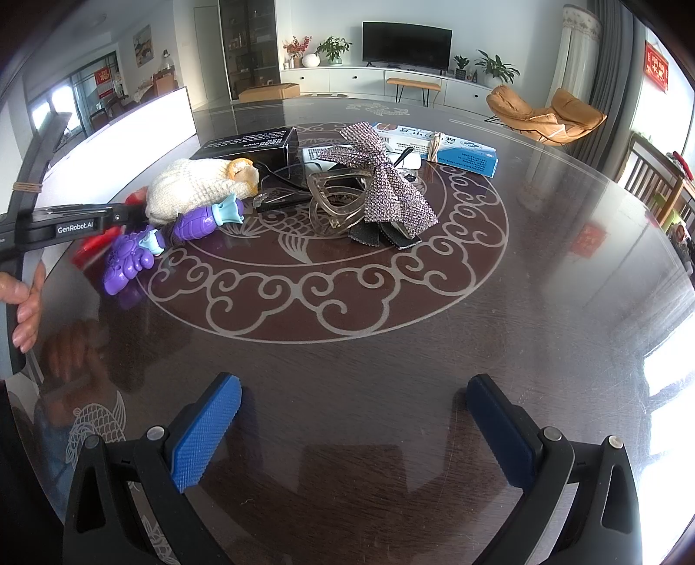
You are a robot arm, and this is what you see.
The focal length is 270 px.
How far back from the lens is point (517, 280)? approx. 14.9 cm
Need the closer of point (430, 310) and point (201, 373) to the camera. point (201, 373)
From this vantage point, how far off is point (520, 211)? approx. 19.7 cm
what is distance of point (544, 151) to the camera approx. 33.6 cm
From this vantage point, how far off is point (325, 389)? approx. 11.2 cm
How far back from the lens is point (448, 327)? approx. 13.0 cm
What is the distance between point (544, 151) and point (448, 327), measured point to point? approx. 45.7 cm
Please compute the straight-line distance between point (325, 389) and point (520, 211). approx. 21.6 cm
